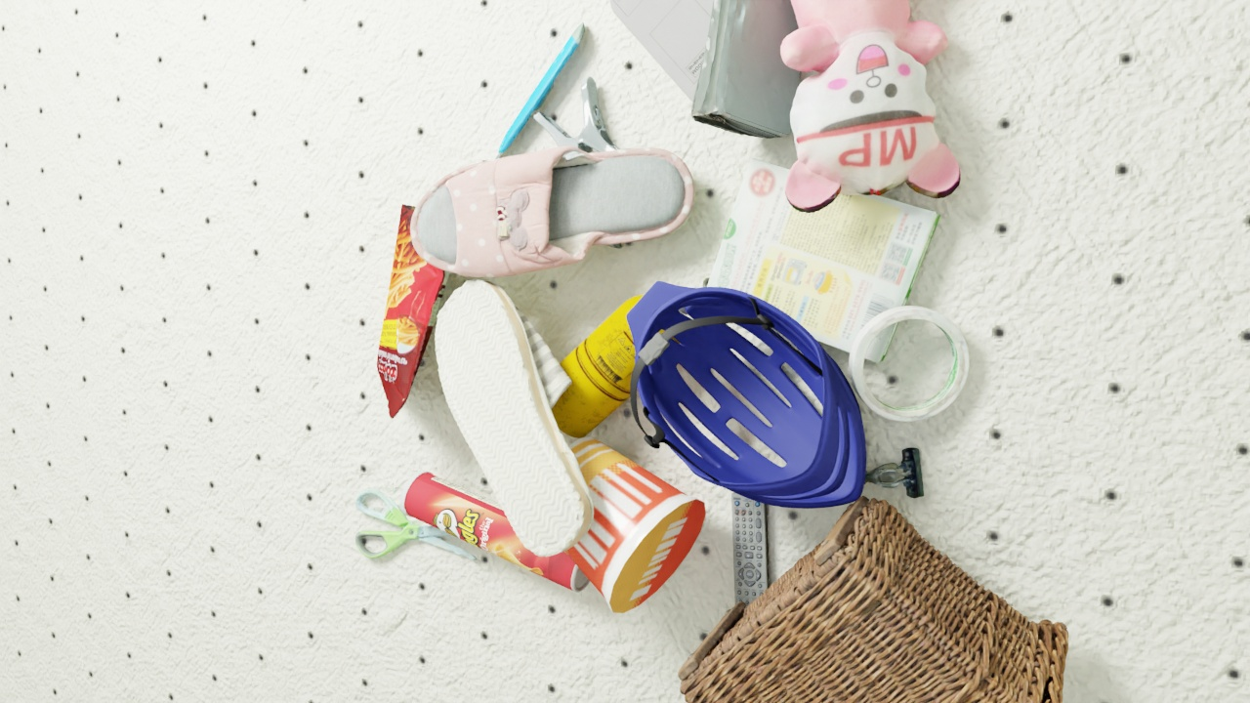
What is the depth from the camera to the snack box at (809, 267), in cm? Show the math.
Edge pixels: (725, 224), (910, 289)
True size across the view: about 16.9 cm
Size in the image = sqrt((910 - 725)^2 + (289 - 224)^2) = 196 px
Focal length: about 900 px
Distance = focal length * true size / size in the image = 900 * 16.9 / 196 = 77.6 cm
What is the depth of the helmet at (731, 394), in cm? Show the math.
Edge pixels: (630, 399), (856, 399)
True size across the view: about 17.8 cm
Size in the image = 856 - 630 = 226 px
Distance = focal length * true size / size in the image = 900 * 17.8 / 226 = 70.9 cm
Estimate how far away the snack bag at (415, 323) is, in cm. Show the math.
Edge pixels: (414, 209), (384, 391)
True size across the view: about 19.1 cm
Size in the image = sqrt((414 - 384)^2 + (391 - 209)^2) = 184 px
Distance = focal length * true size / size in the image = 900 * 19.1 / 184 = 93.4 cm
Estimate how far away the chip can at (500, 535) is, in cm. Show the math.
Edge pixels: (407, 489), (588, 579)
True size across the view: about 20.6 cm
Size in the image = sqrt((588 - 407)^2 + (579 - 489)^2) = 202 px
Distance = focal length * true size / size in the image = 900 * 20.6 / 202 = 91.8 cm
